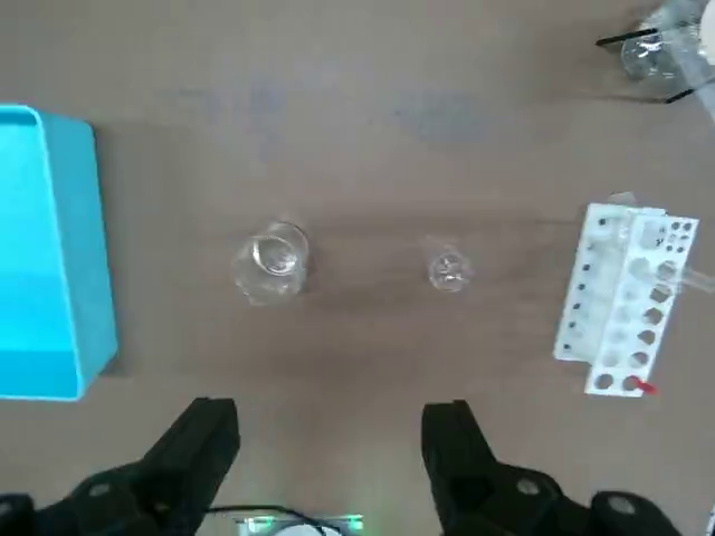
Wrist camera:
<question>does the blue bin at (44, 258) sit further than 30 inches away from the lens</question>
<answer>No.</answer>
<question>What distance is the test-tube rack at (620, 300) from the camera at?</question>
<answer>19.1 inches.</answer>
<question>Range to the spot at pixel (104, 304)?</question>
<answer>21.7 inches.</answer>
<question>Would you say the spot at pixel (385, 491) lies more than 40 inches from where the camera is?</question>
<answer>No.</answer>
